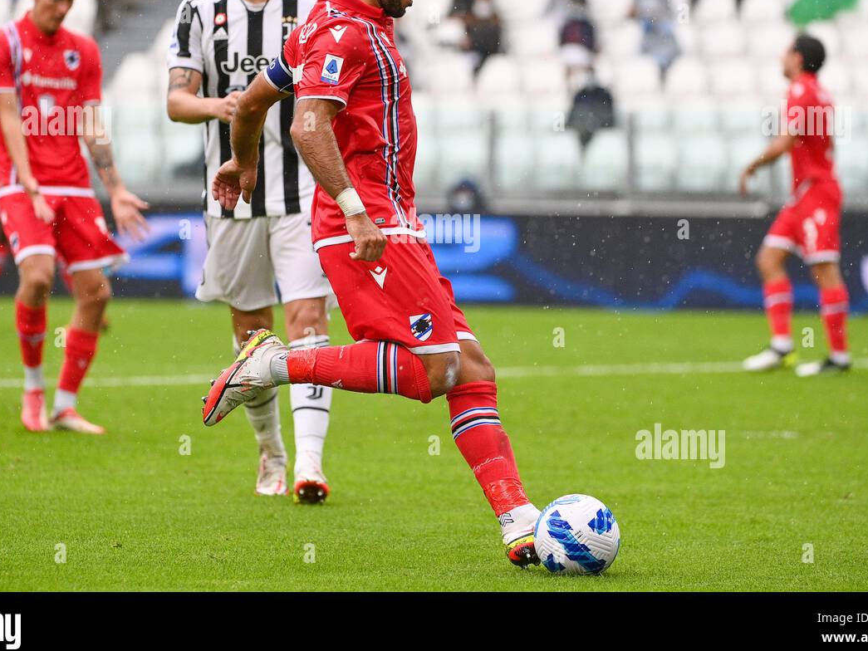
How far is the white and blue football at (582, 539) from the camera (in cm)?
463.7
